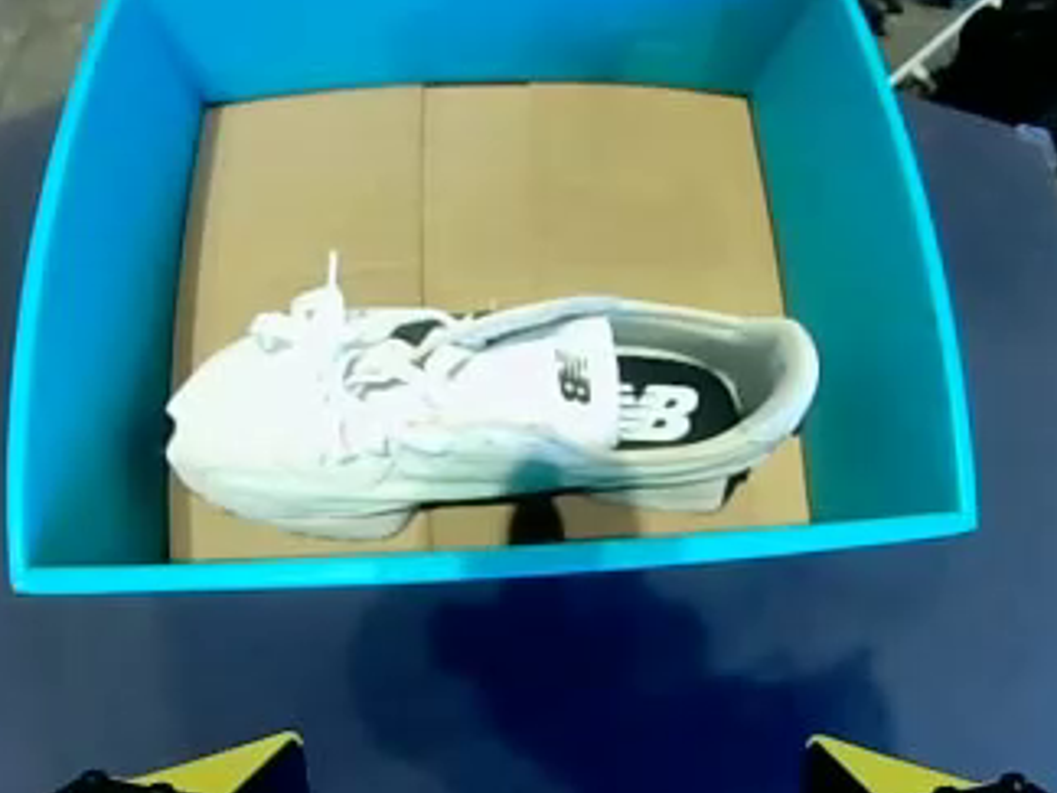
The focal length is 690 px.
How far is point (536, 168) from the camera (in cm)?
37.0
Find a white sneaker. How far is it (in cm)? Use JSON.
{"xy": [334, 422], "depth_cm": 26.0}
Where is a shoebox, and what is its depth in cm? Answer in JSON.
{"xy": [566, 79], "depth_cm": 37.2}
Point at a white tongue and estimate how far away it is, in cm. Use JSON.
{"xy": [552, 380], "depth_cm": 25.6}
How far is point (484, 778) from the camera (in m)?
0.342
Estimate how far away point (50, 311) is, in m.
0.209
